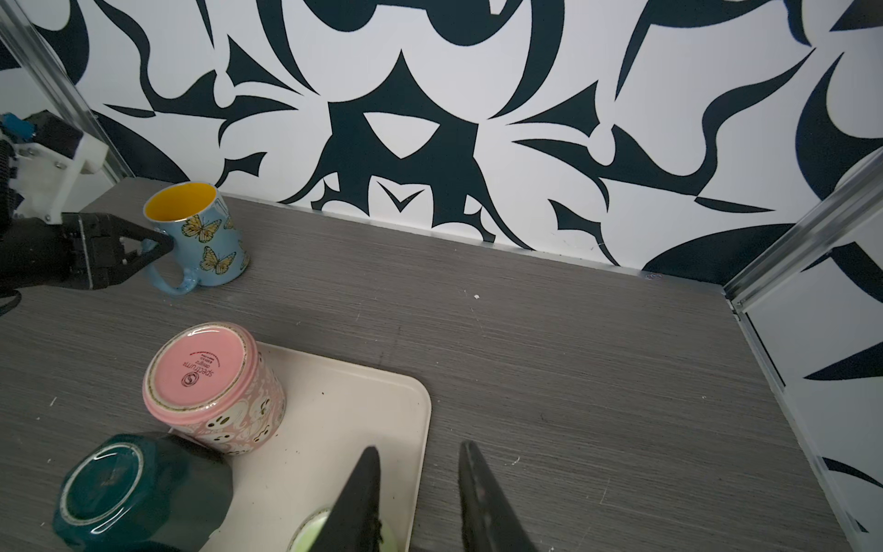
does the gripper need to shift right to line up with the tray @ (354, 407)
Answer: No
does the gripper need to shift right to line up with the pink mug @ (209, 389)
Answer: No
does the gripper need to shift right to line up with the butterfly mug @ (203, 251)
Answer: No
In gripper-forward terms, how far away is the butterfly mug @ (203, 251) from the tips, in inches?
Answer: 12.9 in
